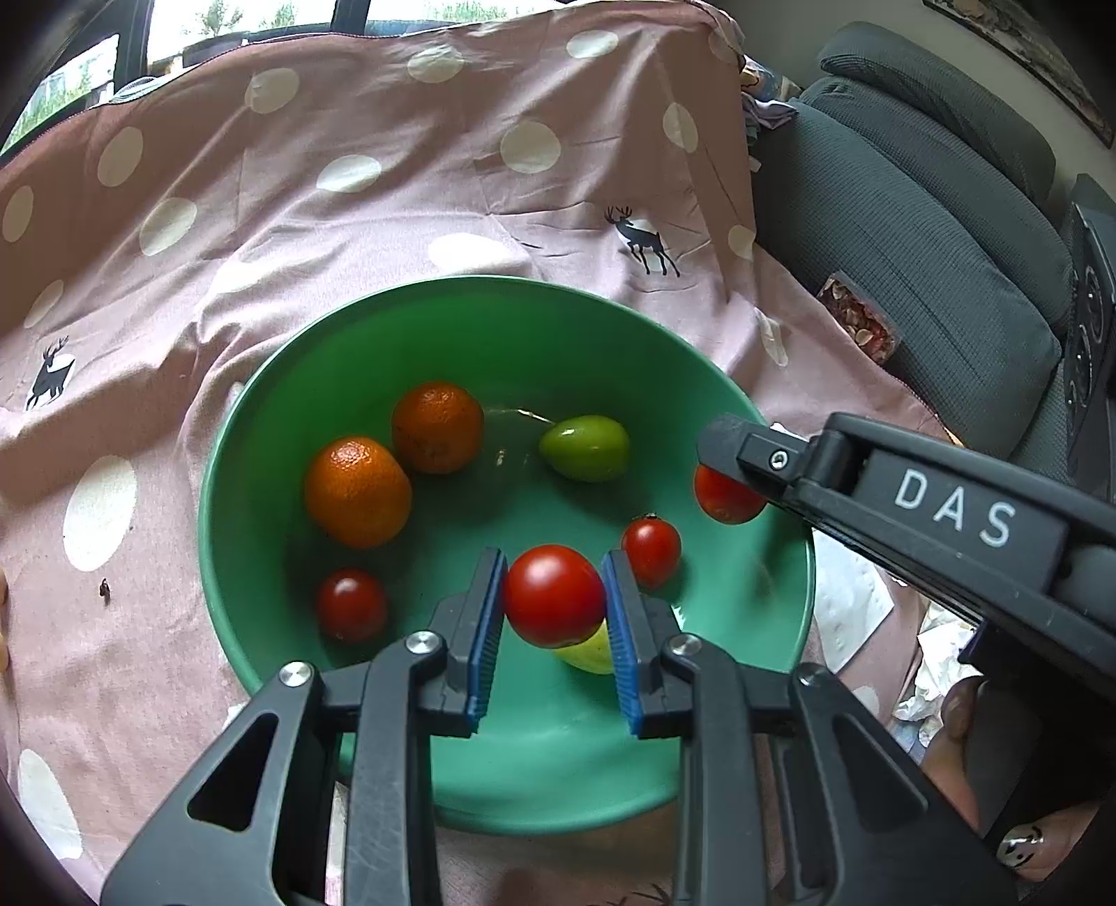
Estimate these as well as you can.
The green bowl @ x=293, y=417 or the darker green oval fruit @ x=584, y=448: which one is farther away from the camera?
The darker green oval fruit.
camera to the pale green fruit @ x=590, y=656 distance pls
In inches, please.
Looks like 5.5 inches.
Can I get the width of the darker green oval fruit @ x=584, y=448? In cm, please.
I'd say 4.4 centimeters.
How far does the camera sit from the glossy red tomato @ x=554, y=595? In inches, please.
4.0 inches or so.
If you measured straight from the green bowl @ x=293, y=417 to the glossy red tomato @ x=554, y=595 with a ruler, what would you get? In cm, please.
I'd say 11.2 centimeters.
